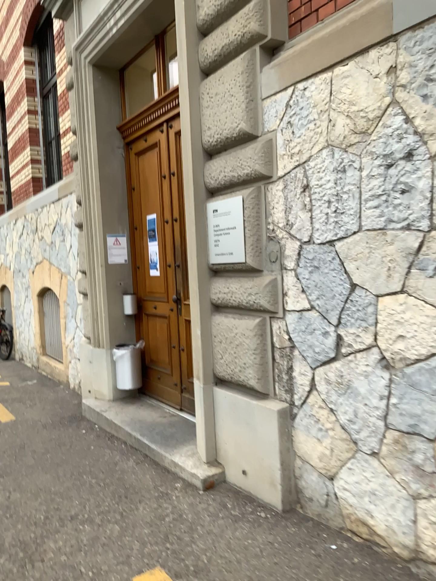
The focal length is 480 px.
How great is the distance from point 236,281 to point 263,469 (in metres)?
1.15

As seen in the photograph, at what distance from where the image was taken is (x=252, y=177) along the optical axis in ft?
9.41

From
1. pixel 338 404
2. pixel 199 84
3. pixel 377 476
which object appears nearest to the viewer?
pixel 377 476

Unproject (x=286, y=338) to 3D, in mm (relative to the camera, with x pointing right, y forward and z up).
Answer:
(394, 2756, -308)

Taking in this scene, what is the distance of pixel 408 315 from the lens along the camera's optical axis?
2.09 meters

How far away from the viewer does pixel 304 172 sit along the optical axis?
2.56 m

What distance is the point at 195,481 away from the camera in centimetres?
324

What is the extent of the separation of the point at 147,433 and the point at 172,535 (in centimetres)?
142

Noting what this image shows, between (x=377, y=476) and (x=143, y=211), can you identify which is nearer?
(x=377, y=476)

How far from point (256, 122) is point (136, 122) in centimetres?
234

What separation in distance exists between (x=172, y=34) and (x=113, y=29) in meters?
0.59

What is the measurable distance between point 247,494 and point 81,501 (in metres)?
1.09

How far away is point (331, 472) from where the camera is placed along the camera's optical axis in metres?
2.54

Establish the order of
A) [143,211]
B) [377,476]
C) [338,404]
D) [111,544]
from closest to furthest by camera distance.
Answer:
[377,476]
[338,404]
[111,544]
[143,211]

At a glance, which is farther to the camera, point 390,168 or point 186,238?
point 186,238

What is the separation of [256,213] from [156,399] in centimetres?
268

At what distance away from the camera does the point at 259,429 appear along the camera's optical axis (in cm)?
290

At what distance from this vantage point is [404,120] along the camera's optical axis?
2041mm

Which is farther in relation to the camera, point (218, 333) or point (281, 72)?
point (218, 333)

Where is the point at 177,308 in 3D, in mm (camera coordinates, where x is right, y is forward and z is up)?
(-357, 4328, -220)

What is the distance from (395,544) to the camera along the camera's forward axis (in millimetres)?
2219

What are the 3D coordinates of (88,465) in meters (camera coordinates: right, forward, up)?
(-1.00, 3.78, -1.42)

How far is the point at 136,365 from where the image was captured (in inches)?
194
